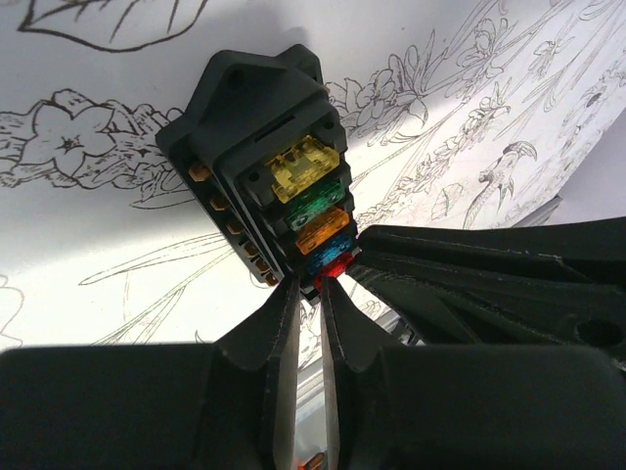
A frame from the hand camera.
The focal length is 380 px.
Can you tell if the spot at pixel 219,88 is closer to the camera than the spot at pixel 456,109? Yes
Can you tell if the spot at pixel 91,304 is closer to the camera than the spot at pixel 139,342? Yes
Can you tell if the spot at pixel 414,300 is closer to the camera than the spot at pixel 77,218? No
What's the depth to the spot at pixel 526,271? It's roughly 122 millimetres from the lens.
dist the spot at pixel 219,88 to the spot at pixel 77,218? 54 millimetres
how far away is the spot at pixel 139,342 from the spot at pixel 91,304 I'd say 40 millimetres.
If I drew a straight line from the spot at pixel 414,300 to the spot at pixel 456,109, how long would it be? ~116 millimetres
